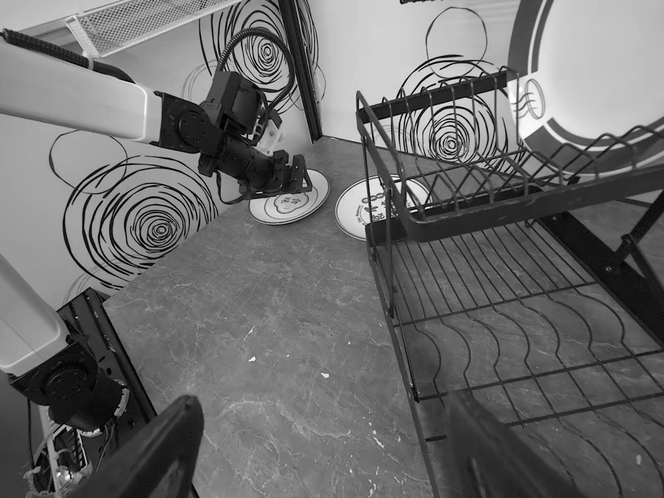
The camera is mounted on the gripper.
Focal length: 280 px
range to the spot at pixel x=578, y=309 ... 0.354 m
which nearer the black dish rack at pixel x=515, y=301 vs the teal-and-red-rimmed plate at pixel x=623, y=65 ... the teal-and-red-rimmed plate
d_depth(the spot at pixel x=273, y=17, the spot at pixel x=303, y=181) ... 0.203 m
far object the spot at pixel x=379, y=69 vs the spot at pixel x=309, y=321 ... the spot at pixel x=379, y=69
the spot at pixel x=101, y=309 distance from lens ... 0.549 m
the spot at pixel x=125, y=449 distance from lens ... 0.067 m
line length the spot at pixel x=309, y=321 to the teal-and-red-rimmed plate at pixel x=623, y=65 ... 0.421 m
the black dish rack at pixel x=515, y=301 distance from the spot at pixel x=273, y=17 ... 0.798 m
